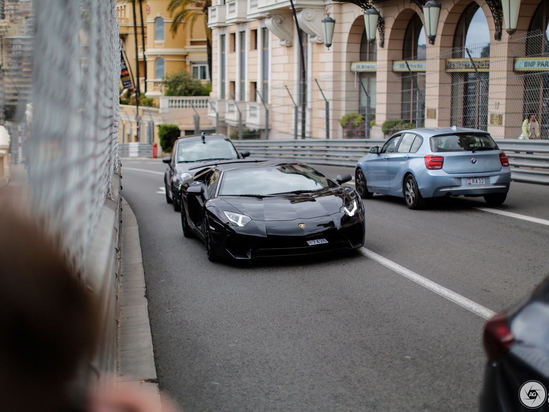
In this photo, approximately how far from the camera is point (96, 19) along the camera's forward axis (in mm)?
3709

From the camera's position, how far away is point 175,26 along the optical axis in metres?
60.0

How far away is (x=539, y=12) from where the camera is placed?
2221 cm

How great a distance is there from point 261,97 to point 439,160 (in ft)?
74.6

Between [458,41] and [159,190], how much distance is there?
1282 centimetres

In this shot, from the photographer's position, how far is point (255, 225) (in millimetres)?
8682

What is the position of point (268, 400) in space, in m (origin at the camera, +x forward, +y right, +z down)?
(4.58, -0.04, 1.22)

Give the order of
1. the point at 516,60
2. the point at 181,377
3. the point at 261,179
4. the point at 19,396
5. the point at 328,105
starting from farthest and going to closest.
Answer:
the point at 328,105, the point at 516,60, the point at 261,179, the point at 181,377, the point at 19,396

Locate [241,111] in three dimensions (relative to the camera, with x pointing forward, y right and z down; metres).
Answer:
(45.11, -2.06, -5.84)

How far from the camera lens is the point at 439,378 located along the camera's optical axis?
4.80 m

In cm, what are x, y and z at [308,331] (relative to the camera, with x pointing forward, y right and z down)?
(602, 28, 104)

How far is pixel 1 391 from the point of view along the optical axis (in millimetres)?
1241

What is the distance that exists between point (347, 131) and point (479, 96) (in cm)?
829

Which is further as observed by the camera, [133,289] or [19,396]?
[133,289]

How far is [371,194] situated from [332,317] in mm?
9664

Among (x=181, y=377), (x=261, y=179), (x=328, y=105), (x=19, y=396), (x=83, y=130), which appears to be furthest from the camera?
(x=328, y=105)

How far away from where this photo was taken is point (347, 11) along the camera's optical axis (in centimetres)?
3328

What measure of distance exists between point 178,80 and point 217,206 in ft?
178

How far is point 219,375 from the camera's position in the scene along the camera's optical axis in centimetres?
506

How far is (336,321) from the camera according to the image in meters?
6.29

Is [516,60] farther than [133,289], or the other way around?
[516,60]

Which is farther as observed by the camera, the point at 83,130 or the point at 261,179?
the point at 261,179

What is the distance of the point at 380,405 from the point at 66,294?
11.1 feet
